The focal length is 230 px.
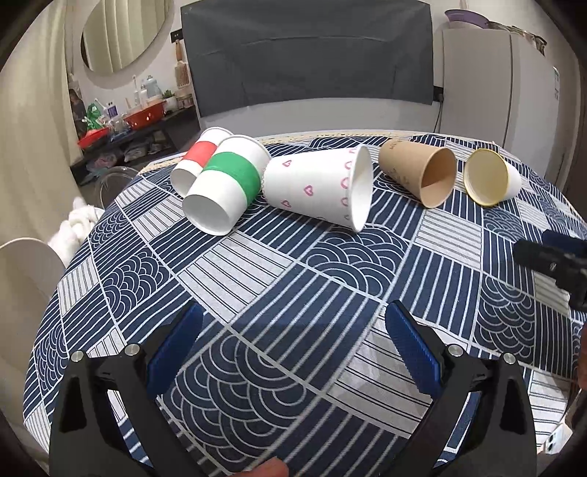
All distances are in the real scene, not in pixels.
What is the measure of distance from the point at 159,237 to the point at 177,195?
92 millimetres

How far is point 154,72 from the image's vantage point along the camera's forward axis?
671 mm

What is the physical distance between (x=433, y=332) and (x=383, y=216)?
153 mm

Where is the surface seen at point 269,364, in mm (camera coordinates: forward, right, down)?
(118, -13, 74)

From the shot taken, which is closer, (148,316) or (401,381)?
(401,381)

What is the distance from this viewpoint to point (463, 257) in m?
0.16

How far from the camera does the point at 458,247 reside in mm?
170

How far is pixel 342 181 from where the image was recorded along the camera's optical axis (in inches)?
6.14

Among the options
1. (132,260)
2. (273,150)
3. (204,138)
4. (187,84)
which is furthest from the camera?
(187,84)

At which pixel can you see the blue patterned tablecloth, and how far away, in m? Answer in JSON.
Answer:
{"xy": [293, 278], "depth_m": 0.166}

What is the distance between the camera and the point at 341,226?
0.20 metres

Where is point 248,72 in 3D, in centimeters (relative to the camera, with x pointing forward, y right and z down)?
(76.0, -18.9, -71.3)

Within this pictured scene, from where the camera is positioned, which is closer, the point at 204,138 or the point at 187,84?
the point at 204,138

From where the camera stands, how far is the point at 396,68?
0.74m

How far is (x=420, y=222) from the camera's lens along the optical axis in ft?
0.66

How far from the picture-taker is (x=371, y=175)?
20.6cm

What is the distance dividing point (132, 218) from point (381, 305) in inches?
12.46

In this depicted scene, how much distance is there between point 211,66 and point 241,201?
3.069 feet
